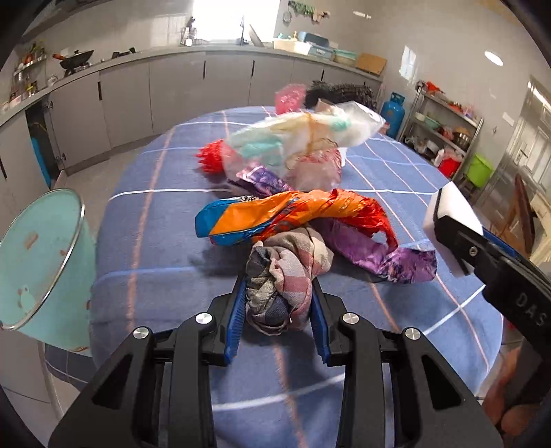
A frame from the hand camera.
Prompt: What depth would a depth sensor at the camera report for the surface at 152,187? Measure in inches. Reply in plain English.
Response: That's 7.3 inches.

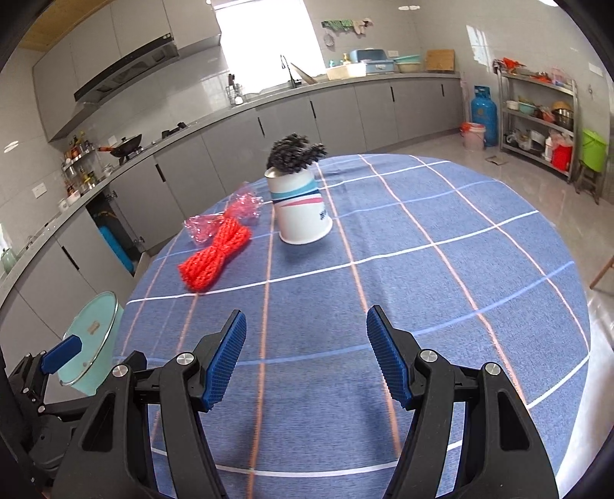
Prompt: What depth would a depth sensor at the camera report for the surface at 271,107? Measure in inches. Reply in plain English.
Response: That's 59.0 inches.

